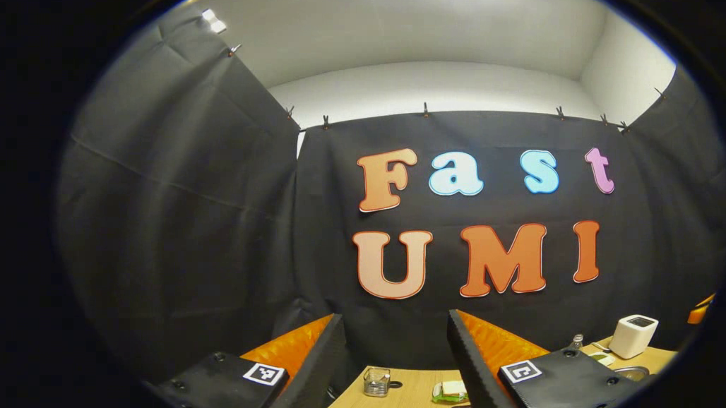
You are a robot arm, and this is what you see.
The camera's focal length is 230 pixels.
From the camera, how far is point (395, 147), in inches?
40.8 inches.

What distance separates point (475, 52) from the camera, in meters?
1.682 meters.

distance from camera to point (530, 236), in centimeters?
67.3 centimeters.

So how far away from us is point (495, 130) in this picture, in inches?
35.1 inches.

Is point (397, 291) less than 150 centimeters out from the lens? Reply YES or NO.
YES.

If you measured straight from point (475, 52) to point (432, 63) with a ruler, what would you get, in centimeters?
52.6 centimeters.

